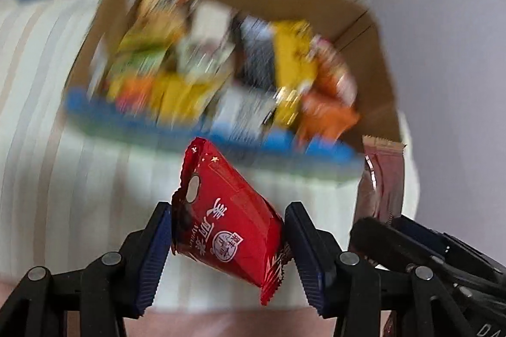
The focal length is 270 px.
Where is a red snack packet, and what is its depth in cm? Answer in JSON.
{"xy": [225, 225], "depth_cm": 10.9}
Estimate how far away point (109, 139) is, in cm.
25.3
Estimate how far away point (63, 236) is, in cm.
21.7
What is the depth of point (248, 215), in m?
0.11
